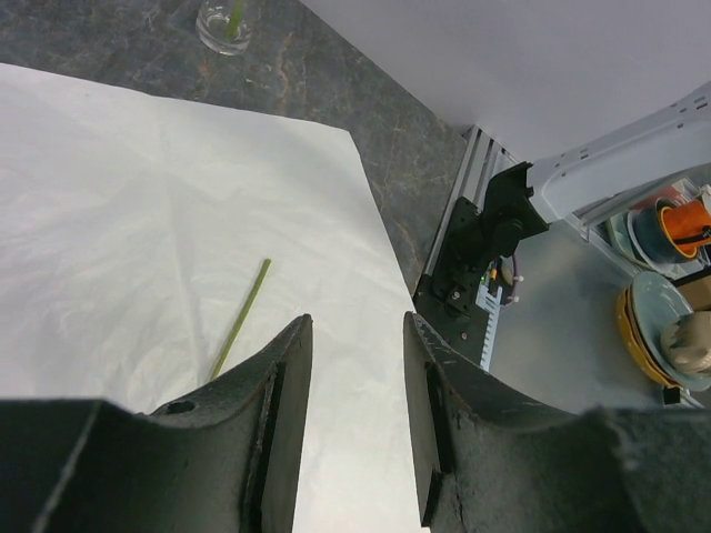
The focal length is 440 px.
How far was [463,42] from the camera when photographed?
70.3 cm

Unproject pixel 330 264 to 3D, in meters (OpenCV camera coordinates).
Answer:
(-0.036, -0.004, 0.501)

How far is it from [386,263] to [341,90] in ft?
0.946

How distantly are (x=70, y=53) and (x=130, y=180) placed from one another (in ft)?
0.528

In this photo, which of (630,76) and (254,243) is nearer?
(254,243)

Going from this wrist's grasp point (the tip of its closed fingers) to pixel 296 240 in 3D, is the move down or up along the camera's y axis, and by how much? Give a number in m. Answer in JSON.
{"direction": "up", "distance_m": 0.050}

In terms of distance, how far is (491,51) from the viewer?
0.703 meters

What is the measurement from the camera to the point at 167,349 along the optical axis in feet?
1.216

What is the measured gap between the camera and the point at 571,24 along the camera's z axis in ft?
2.115

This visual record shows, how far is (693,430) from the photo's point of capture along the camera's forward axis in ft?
0.107

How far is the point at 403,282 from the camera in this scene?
546 millimetres

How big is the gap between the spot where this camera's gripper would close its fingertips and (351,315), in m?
0.338

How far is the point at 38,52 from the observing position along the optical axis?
1.406 feet

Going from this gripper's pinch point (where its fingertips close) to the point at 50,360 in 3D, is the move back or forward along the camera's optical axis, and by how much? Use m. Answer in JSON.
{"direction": "forward", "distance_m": 0.176}

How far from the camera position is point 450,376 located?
0.293 feet

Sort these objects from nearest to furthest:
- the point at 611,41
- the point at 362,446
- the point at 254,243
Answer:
the point at 362,446, the point at 254,243, the point at 611,41

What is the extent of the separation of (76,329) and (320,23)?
593mm

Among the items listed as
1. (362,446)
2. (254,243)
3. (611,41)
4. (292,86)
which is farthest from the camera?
(611,41)

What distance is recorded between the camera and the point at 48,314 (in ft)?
1.103

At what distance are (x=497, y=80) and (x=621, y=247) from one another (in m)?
0.426

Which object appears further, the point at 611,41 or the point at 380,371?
the point at 611,41

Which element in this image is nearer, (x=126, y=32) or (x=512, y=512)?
(x=512, y=512)

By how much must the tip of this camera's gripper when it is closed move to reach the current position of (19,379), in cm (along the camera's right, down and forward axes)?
(-24.6, 6.2, 16.2)

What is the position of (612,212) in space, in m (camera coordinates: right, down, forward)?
(0.483, -0.107, 0.830)

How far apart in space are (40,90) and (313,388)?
0.378m

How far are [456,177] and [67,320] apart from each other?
56.5cm

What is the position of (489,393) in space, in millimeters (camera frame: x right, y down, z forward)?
(24, 23, 81)
